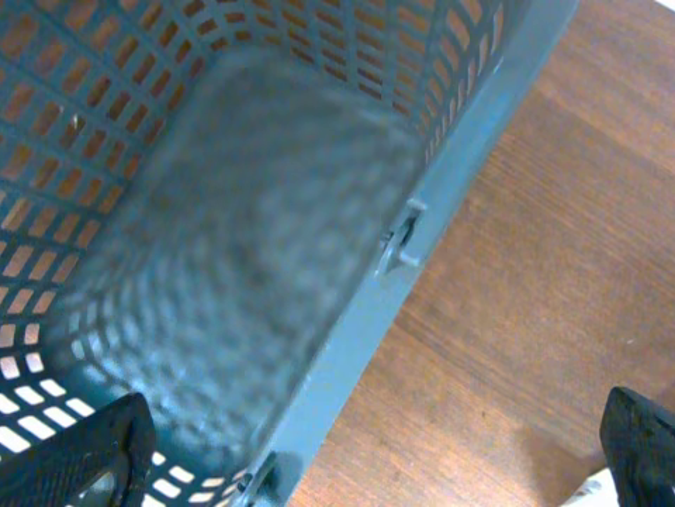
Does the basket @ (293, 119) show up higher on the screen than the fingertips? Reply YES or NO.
YES
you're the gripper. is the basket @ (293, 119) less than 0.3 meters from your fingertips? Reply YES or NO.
NO
